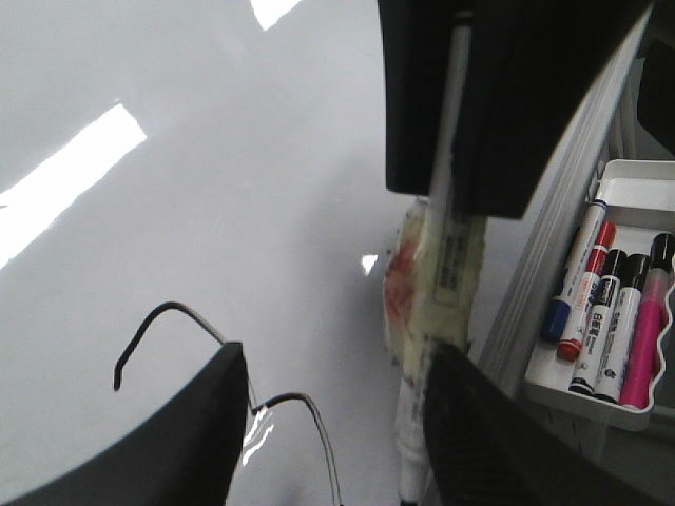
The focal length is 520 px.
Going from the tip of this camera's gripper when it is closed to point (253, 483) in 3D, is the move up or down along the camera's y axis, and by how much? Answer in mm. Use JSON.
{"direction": "down", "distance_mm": 51}

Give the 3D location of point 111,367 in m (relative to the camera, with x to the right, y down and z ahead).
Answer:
(-0.076, 0.046, 0.177)

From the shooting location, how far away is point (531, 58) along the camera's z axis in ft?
0.333

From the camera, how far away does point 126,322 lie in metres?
0.185

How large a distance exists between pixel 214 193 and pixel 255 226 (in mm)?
22

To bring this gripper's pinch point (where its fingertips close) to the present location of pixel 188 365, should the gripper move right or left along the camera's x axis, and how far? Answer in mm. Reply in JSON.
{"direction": "left", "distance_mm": 53}

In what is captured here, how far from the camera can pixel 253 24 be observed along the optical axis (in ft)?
0.877

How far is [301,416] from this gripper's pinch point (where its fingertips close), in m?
0.082

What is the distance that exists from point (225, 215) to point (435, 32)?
128 mm

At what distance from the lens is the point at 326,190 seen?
9.45 inches

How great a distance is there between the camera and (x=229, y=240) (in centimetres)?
21.2

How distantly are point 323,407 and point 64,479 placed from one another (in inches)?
5.41

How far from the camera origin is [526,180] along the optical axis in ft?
0.371

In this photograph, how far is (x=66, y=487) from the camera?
0.203 feet

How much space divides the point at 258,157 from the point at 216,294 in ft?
0.224

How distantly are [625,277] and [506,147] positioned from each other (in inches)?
14.95

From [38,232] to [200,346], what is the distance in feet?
0.232

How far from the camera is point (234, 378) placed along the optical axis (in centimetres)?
9.8

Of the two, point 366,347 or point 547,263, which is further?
point 547,263

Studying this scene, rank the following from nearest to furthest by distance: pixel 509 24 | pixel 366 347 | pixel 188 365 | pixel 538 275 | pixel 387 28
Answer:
pixel 509 24 → pixel 387 28 → pixel 188 365 → pixel 366 347 → pixel 538 275

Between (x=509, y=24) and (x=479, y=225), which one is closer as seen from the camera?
(x=509, y=24)

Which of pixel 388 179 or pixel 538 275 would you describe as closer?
pixel 388 179

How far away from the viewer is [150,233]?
202mm

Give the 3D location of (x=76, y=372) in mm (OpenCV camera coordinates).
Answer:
(-86, 46, 172)

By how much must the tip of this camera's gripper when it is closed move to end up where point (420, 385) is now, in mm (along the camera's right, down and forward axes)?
(22, 7, 21)

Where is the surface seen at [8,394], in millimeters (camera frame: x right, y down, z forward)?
(-103, 51, 164)

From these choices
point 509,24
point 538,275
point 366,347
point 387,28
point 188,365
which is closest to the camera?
point 509,24
